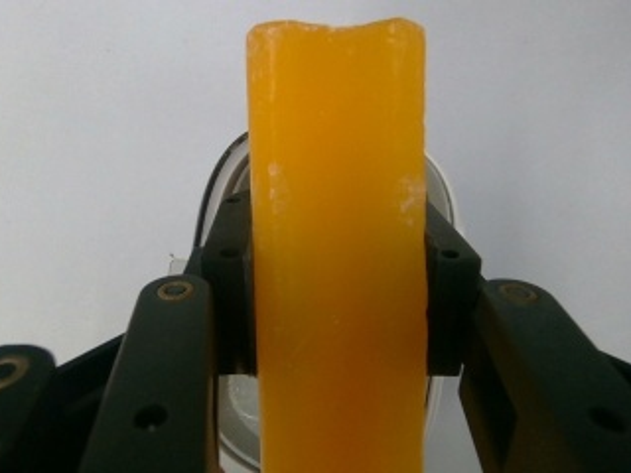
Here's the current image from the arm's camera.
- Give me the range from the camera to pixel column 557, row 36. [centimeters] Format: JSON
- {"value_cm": 19.4}
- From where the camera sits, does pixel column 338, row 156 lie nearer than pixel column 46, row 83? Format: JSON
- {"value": true}
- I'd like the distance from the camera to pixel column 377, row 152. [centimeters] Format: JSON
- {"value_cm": 7.6}
